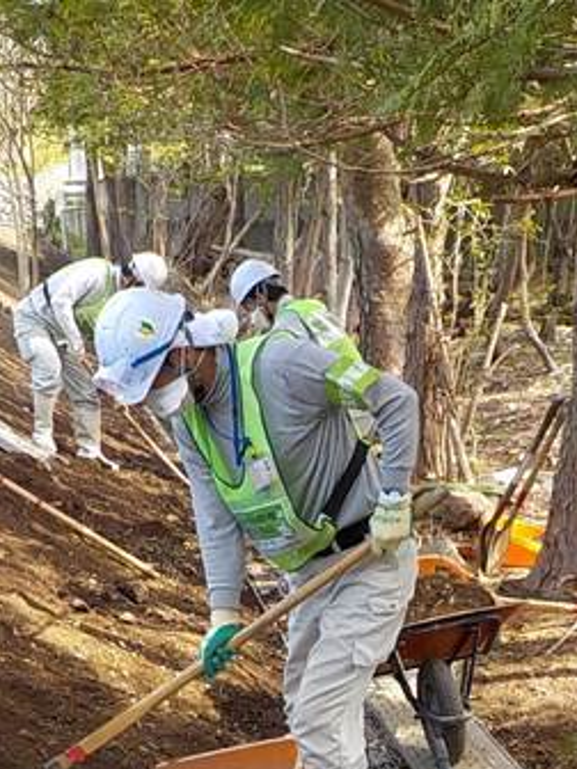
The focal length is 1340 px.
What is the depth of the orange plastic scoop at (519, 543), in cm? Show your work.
Edge pixels: (530, 519), (512, 568)
Physical size ≈ 31.8 cm
Size in pixels = √((530 - 512)² + (568 - 519)²) = 52 px
Distance = focal length · physical size / size in pixels = 1340 · 31.8 / 52 = 819.5 cm
